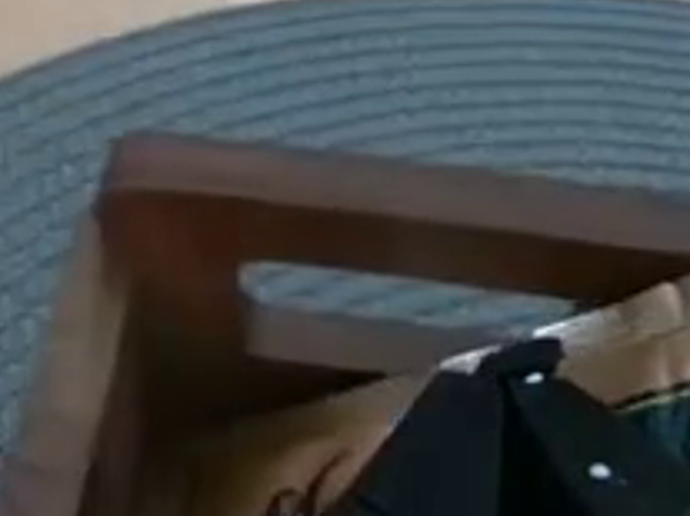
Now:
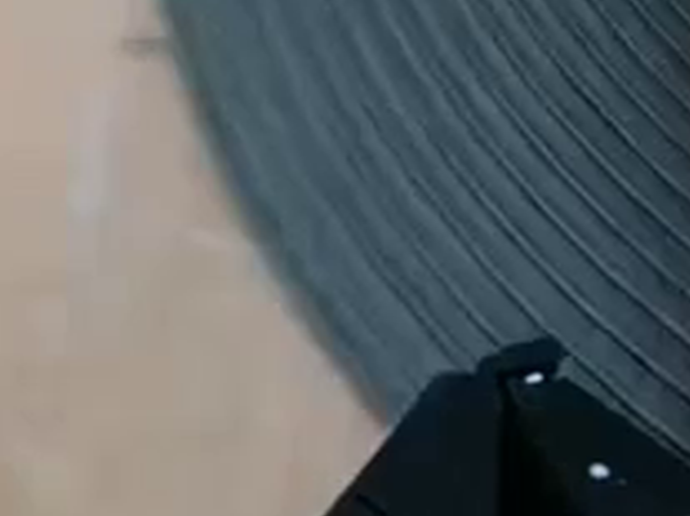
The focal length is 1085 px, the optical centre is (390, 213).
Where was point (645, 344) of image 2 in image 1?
out of view
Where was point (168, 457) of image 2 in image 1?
out of view
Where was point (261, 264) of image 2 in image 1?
out of view
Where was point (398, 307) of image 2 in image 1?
out of view
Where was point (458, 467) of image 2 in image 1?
on the gripper
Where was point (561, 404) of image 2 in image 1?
on the gripper
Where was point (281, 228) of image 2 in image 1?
out of view
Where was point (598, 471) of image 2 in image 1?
on the gripper
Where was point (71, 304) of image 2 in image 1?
out of view
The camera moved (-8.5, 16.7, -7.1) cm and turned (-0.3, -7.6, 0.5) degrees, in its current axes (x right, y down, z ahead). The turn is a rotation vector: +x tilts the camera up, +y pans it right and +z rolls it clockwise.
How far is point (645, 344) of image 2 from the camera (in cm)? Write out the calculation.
Same point in image 1: out of view, so can't triangulate
Estimated depth ≈ 12.3 cm
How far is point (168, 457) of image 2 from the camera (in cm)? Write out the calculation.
Same point in image 1: out of view, so can't triangulate
Estimated depth ≈ 11.4 cm
